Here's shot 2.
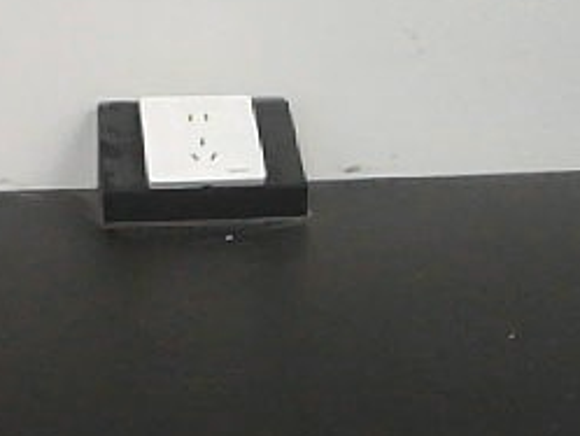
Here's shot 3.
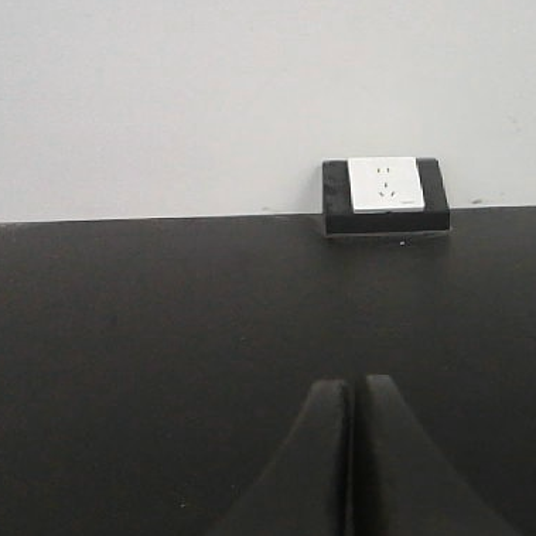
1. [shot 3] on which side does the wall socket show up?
Right.
